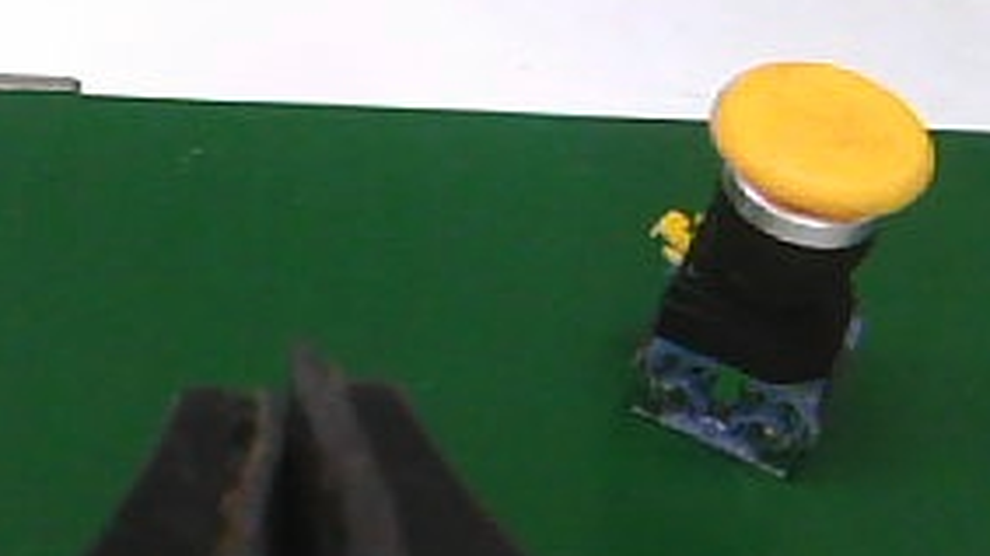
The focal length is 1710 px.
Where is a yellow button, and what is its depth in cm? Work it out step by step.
Pixel: (827, 145)
Edges: (714, 105), (933, 178)
Span in the image = √((933 - 714)² + (178 - 105)²) = 231 px
True span ≈ 4.0 cm
Depth = focal length × true span / span in the image = 1710 × 4.0 / 231 = 29.6 cm
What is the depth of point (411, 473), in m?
0.098
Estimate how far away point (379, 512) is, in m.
0.093
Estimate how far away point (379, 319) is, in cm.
36.0
